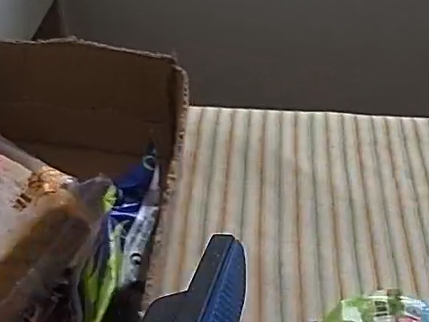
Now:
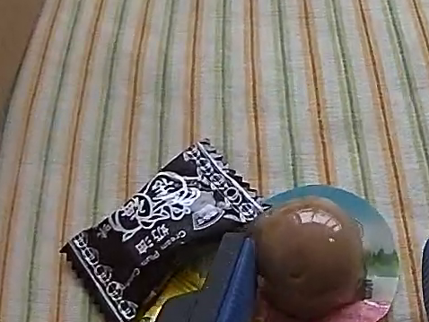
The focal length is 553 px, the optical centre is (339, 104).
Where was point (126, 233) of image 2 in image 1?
out of view
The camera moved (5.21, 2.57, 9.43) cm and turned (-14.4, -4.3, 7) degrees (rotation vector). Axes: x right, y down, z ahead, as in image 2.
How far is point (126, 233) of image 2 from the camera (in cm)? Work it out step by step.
Same point in image 1: out of view, so can't triangulate
Depth: about 12.6 cm
